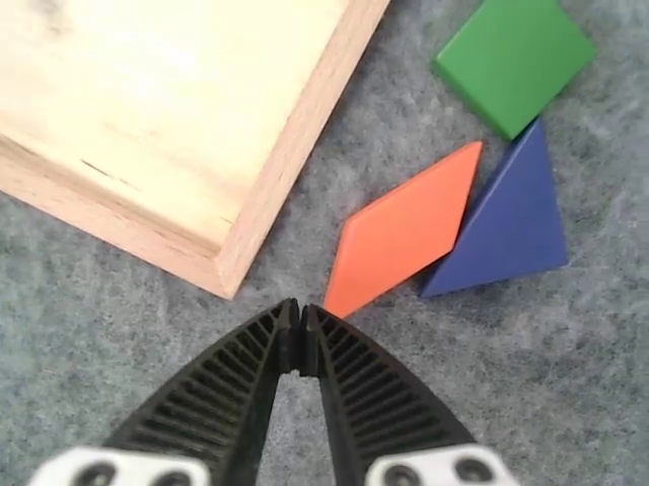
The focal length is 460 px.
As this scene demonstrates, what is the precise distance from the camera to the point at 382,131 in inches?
5.80

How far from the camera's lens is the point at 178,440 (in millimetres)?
80

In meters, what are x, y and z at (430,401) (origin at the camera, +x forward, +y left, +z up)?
(0.088, -0.021, -0.031)

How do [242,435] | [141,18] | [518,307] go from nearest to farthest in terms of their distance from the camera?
[242,435], [141,18], [518,307]

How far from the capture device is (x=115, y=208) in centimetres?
13.8

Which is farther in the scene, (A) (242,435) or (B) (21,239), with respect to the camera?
(B) (21,239)

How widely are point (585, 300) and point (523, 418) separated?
48mm

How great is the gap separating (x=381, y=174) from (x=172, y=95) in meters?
0.069

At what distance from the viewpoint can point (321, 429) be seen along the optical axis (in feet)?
0.532

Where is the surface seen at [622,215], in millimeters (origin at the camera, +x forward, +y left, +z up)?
(156, -102, 8)

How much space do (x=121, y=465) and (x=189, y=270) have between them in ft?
0.245

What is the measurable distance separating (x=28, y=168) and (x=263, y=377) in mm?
94

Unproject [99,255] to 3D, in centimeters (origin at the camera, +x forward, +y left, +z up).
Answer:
(14.8, 7.0, -0.5)

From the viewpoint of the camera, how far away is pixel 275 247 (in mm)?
150

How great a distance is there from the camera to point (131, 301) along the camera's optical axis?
151mm

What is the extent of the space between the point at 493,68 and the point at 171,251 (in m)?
0.112

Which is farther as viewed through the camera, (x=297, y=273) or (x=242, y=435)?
(x=297, y=273)

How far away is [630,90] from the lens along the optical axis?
0.148 meters

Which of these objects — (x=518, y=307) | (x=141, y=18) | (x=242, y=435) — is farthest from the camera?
(x=518, y=307)

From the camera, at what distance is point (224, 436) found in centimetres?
8.3

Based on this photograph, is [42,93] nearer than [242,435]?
No

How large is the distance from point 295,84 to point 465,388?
0.387 feet

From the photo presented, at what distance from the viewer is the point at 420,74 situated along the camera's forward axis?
0.146 m
